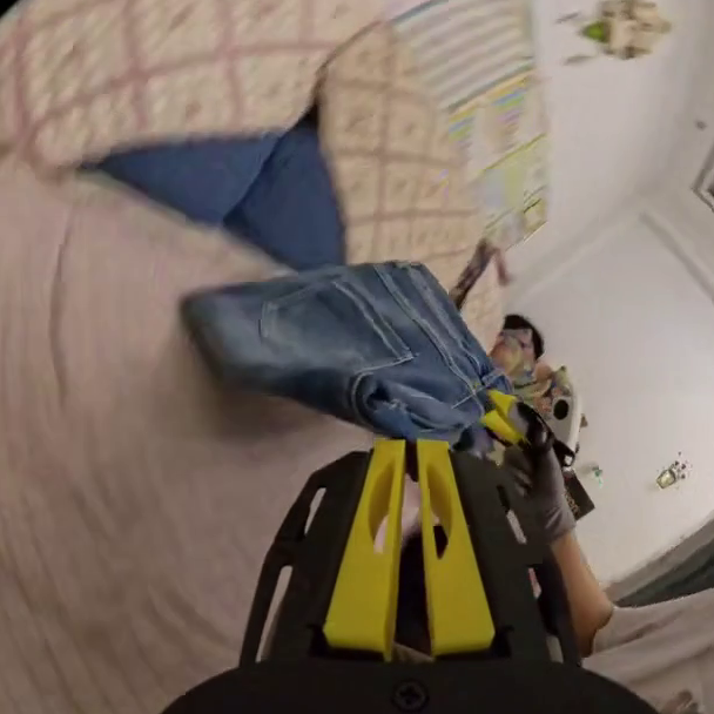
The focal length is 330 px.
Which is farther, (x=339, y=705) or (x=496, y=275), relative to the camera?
(x=496, y=275)

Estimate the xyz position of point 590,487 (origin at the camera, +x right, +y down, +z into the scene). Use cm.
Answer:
(277.4, 144.5, 306.9)

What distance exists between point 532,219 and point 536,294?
1217 millimetres

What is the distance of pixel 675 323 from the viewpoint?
112.62 inches

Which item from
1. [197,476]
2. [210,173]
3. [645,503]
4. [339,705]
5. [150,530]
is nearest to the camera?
[339,705]

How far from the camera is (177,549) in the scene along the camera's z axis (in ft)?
0.874

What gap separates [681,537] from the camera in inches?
90.61

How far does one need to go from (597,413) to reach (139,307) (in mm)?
4233

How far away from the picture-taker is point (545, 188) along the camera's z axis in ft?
8.315

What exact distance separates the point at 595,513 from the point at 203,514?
4.339m

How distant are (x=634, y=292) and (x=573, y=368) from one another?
51.19 inches

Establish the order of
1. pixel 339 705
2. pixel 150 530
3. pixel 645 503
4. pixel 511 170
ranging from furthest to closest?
pixel 645 503 → pixel 511 170 → pixel 150 530 → pixel 339 705

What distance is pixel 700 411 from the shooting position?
2527 millimetres

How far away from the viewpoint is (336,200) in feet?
3.369

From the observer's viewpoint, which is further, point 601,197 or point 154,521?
point 601,197

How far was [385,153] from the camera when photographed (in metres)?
1.044

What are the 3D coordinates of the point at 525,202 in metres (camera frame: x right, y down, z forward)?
(1.403, -1.453, 2.607)

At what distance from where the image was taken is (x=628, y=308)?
3209 millimetres

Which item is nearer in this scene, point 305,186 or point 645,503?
point 305,186

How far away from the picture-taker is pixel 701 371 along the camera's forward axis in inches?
102.17

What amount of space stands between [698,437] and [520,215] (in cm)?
332.3

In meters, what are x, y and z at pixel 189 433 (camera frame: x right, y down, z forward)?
(-0.205, 0.082, 0.372)

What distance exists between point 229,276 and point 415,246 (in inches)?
35.32
